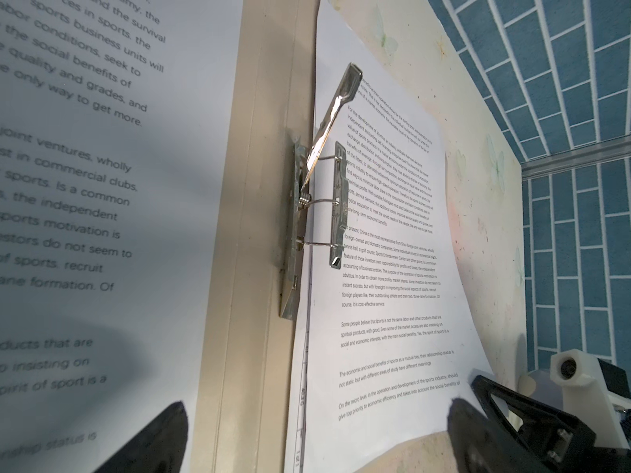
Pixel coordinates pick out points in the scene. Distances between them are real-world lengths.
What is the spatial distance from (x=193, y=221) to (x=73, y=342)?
2.38 inches

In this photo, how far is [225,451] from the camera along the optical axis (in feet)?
0.400

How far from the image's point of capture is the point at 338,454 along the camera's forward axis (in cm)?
17.1

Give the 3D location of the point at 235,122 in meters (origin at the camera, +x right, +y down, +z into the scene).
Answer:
(-0.043, -0.056, 0.145)

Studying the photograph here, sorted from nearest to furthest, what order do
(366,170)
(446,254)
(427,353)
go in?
(366,170), (427,353), (446,254)

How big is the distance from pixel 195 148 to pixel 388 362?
20.4cm

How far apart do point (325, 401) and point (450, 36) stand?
49.7 cm

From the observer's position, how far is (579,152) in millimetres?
630

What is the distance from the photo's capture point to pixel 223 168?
0.452 ft

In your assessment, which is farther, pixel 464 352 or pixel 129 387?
pixel 464 352

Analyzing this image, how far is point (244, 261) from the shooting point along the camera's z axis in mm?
140

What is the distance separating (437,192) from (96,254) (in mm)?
322

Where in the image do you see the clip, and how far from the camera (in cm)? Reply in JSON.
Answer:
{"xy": [339, 207], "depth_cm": 15.6}

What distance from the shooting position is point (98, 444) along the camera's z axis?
9.3 centimetres

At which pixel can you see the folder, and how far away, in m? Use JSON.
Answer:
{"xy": [271, 81], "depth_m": 0.164}

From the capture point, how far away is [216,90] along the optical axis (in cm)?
14.0

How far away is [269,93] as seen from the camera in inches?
6.38

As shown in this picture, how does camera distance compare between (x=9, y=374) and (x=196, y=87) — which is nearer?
(x=9, y=374)

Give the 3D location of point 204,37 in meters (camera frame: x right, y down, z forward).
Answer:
(-0.055, -0.092, 0.139)
